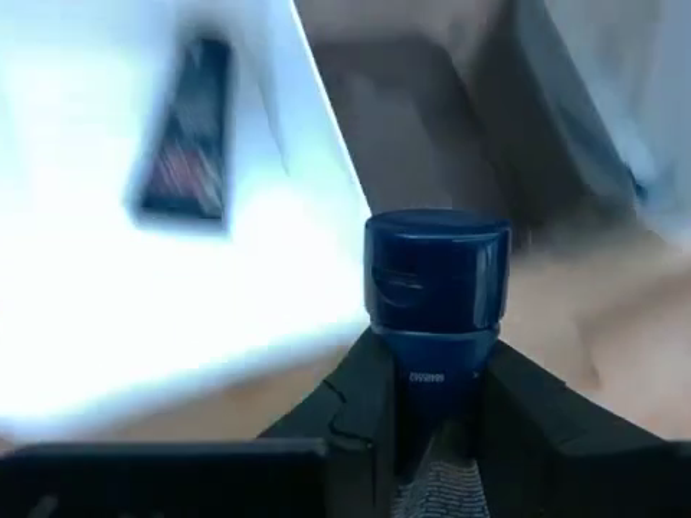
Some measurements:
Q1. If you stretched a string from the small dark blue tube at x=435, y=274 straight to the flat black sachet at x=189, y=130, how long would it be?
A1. 200mm

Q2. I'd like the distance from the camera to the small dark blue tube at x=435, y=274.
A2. 78mm

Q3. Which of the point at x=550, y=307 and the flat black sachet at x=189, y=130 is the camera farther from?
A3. the point at x=550, y=307

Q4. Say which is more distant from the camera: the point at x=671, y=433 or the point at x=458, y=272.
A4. the point at x=671, y=433

